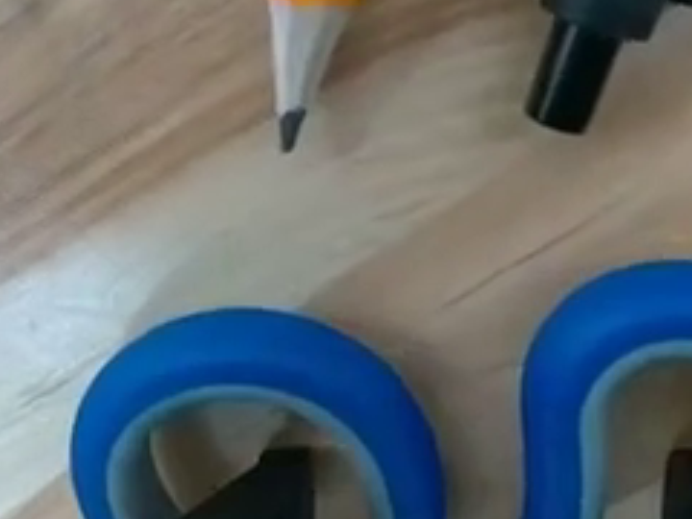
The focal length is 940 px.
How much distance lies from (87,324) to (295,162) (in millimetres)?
30

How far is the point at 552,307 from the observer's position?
3.81 inches

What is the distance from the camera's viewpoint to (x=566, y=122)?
0.082 meters

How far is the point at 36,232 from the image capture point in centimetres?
9.7

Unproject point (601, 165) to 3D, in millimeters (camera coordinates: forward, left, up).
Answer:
(90, -25, 9)

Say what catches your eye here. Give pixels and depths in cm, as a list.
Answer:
- blue-handled scissors (405,491): 9.6 cm

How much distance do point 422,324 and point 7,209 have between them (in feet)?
0.143

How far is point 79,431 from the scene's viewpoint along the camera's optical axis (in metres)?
0.098

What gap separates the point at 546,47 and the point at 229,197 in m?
0.034

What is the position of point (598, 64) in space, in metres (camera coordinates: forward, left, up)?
(0.079, -0.021, 0.016)

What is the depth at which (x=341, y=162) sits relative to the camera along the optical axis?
9.2 centimetres

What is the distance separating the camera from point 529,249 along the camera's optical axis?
94 mm

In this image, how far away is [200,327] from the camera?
0.094m

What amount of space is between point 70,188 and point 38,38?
0.048 feet

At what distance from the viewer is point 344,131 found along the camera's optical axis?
0.296ft
